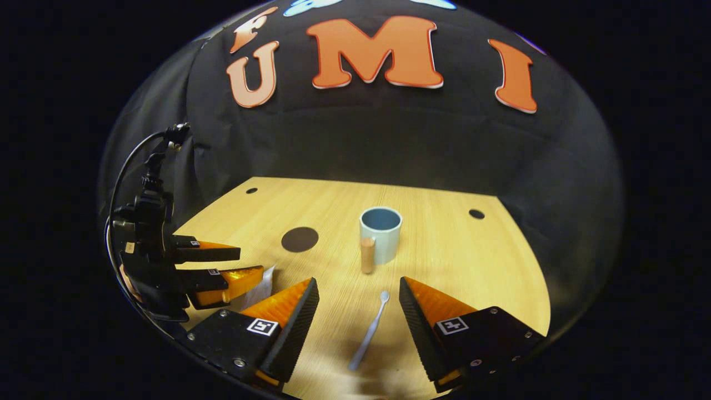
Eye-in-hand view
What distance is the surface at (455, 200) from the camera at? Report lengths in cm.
49.3 cm

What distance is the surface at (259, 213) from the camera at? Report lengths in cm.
45.4 cm

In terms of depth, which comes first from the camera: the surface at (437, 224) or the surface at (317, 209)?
the surface at (437, 224)

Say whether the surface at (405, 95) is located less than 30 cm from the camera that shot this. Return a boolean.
false

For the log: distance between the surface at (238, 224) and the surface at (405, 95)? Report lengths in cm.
61.3 cm

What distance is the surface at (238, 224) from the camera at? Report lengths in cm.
40.3 cm

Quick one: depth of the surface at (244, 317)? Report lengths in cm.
6.7 cm

